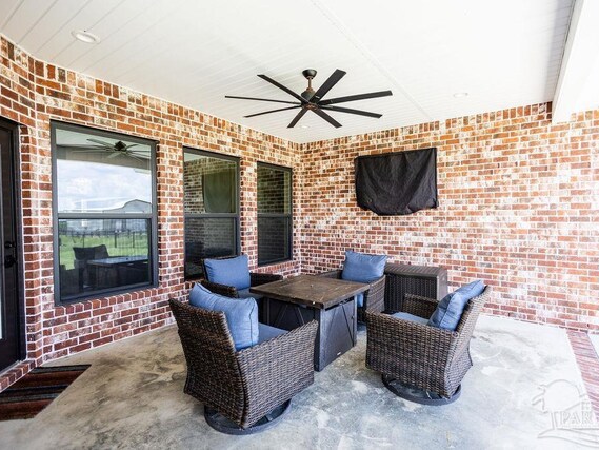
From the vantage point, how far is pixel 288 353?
2.33 metres

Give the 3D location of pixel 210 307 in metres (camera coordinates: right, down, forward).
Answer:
(-0.59, 0.54, 2.22)

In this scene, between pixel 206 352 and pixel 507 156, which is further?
pixel 507 156

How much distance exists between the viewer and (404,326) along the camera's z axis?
8.19 ft

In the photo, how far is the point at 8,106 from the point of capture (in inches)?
110

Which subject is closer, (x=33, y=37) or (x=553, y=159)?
(x=33, y=37)

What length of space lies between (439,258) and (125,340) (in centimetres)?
417

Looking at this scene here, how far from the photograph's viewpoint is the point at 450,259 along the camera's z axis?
4686 millimetres

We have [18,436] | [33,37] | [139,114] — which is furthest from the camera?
[139,114]

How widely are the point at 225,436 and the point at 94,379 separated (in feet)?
4.87

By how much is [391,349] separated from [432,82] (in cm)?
270

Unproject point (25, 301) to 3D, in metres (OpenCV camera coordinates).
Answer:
(-2.45, 0.69, 3.07)

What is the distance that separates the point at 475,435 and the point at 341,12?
2.96 meters

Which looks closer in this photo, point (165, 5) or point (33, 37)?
point (165, 5)

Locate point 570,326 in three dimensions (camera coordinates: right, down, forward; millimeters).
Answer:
(3266, 1220, 3874)

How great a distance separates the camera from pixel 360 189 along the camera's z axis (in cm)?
545

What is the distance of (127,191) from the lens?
12.9ft

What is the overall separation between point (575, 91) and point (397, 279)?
269 centimetres

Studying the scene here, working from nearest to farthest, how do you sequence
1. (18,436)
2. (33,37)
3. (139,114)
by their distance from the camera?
(18,436), (33,37), (139,114)

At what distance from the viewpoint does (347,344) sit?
336 cm

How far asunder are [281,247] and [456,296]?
4.07m

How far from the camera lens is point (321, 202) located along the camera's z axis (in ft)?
19.8

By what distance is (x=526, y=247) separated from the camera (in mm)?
4127
